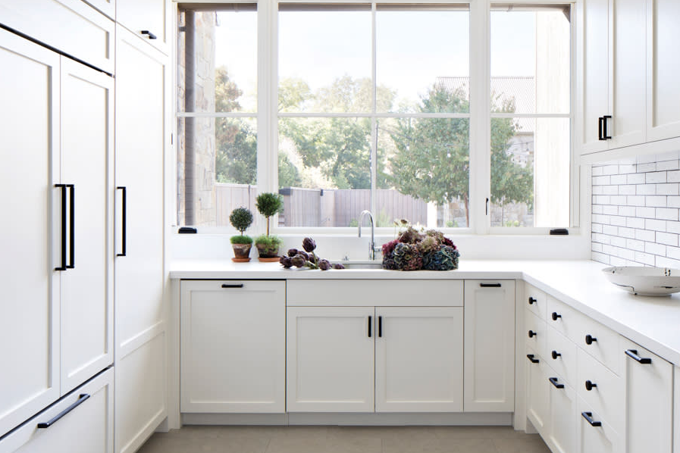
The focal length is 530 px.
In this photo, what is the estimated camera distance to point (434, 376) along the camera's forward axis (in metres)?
2.89

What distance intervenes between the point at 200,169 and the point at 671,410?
2.95m

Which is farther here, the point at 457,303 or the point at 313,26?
the point at 313,26

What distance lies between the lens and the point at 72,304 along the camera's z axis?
6.50 ft

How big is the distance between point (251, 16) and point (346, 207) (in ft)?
4.70

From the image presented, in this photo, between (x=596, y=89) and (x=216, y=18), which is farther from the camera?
(x=216, y=18)

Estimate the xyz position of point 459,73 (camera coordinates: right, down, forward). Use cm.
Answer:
(81, -103, 343)

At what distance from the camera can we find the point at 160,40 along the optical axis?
2725 millimetres

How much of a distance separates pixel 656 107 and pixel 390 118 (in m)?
1.80

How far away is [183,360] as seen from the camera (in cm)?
299

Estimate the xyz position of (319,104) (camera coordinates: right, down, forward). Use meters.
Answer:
(-0.13, -0.82, 3.51)

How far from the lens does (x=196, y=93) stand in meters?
3.54

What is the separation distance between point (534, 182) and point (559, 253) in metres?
0.50

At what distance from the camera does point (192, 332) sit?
2.98 meters

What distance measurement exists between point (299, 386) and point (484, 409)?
1018 millimetres

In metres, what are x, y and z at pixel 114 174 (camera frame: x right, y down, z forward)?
(-0.93, -0.22, 2.26)

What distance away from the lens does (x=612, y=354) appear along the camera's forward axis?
1.73 m

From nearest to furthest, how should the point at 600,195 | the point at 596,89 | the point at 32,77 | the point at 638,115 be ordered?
1. the point at 32,77
2. the point at 638,115
3. the point at 596,89
4. the point at 600,195

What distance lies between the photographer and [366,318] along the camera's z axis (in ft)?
9.49

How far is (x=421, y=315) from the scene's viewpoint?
287 centimetres

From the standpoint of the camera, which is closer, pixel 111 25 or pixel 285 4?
pixel 111 25

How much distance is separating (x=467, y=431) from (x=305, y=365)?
3.15 ft

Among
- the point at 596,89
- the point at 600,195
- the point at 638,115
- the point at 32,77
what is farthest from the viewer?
the point at 600,195
